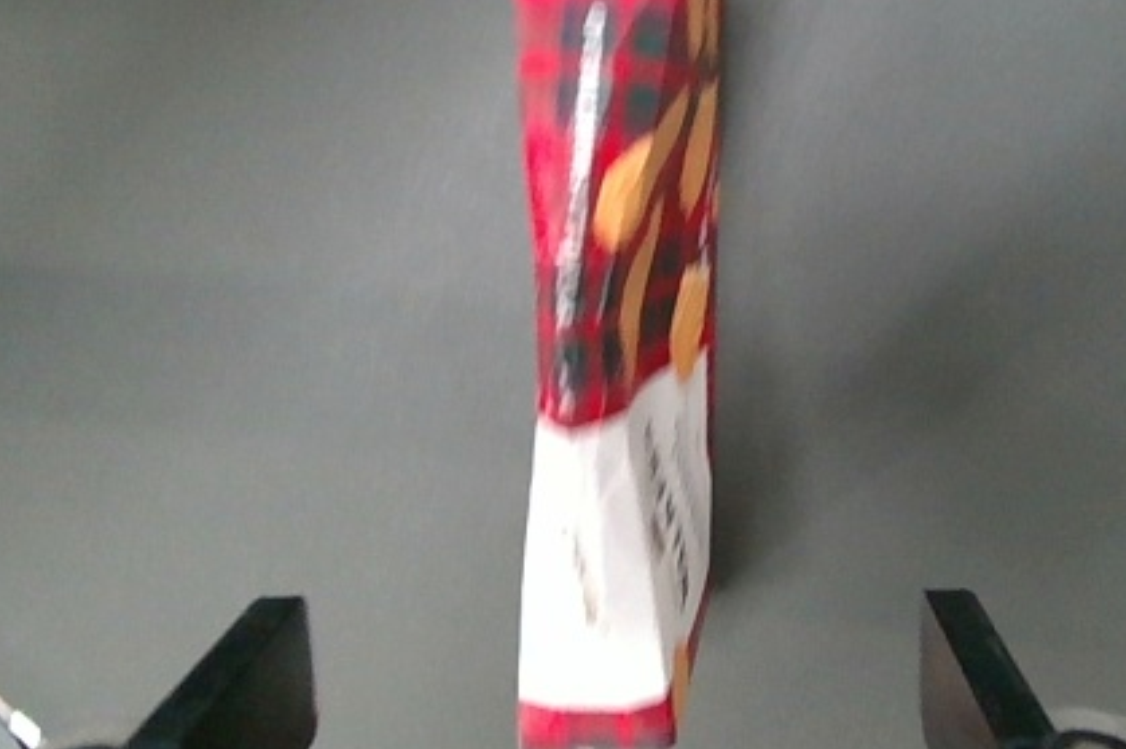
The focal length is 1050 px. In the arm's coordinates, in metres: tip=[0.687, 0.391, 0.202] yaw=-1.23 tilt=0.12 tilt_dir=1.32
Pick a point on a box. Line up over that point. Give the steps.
Box: at (622, 336)
Going straight down, the gripper lands at: (695, 382)
Gap right in the picture ≈ -0.013 m
Gap up in the picture ≈ 0.025 m
Picture right, in the arm's axes = (cos(yaw), sin(yaw)) = (cos(-1.23), sin(-1.23)) = (0.334, -0.942)
Picture up, in the arm's axes = (-sin(yaw), cos(yaw)) = (0.942, 0.334)
Move = gap right * picture right + gap up * picture up = -0.013 * (0.334, -0.942) + 0.025 * (0.942, 0.334) = (0.019, 0.021) m
New position = tip + move = (0.687, 0.391) + (0.019, 0.021) = (0.706, 0.412) m
Distance to move = sqrt(0.019^2 + 0.021^2) = 0.028 m
Already lined up (within 0.02 m)? 0.028 >= 0.02, so no
